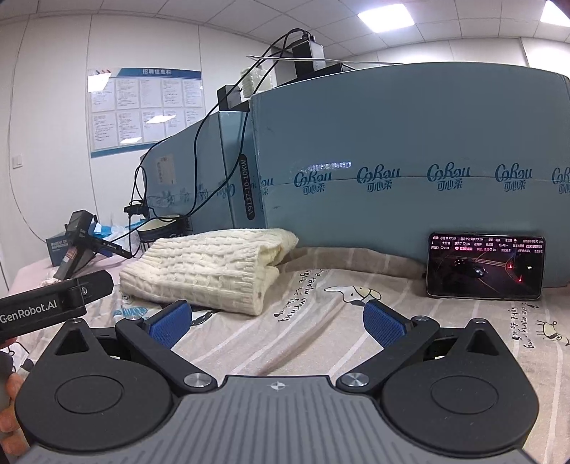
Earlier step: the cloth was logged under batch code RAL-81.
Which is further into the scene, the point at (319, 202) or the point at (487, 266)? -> The point at (319, 202), by depth.
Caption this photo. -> A black two-jawed gripper reaches over a printed sheet with a bunched cream cloth on it, in front of a blue-grey partition.
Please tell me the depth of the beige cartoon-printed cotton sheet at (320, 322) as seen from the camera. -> It's about 10 in away.
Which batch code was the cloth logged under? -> RAL-81
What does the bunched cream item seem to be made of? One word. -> Fabric
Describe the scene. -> A black gripper is held over a surface covered with a light printed sheet, where a cream cloth lies bunched up near a dark, glossy rectangular object. Behind them stand blue-grey panels with repeated dark blue lettering, with cables arching in front. Papers are posted on the white wall at the left, and there are ceiling lights above.
